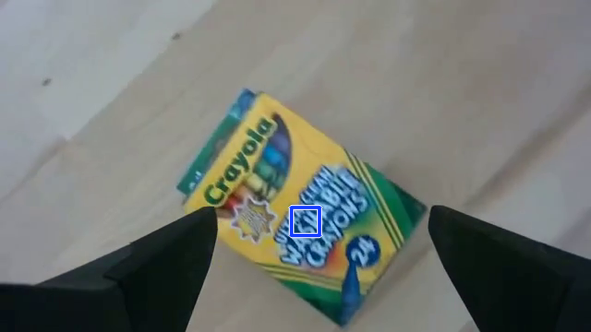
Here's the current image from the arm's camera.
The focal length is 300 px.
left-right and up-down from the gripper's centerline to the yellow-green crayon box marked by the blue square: 0.7 cm left / 1.9 cm down.
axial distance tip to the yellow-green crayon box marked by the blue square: 3.1 cm.
